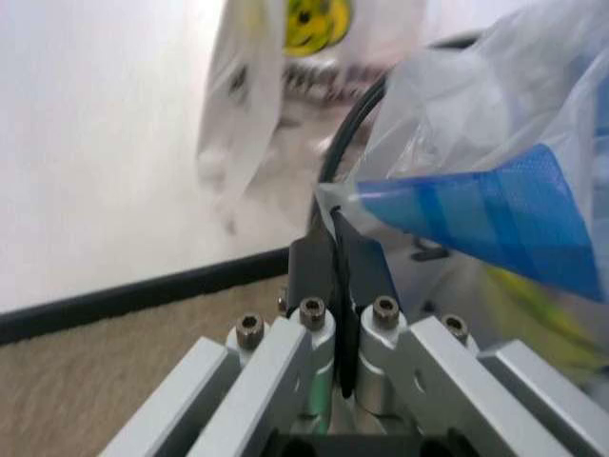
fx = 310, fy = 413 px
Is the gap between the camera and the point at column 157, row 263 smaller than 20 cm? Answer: No.
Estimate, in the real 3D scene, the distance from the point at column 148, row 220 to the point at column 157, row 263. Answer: 68 mm.
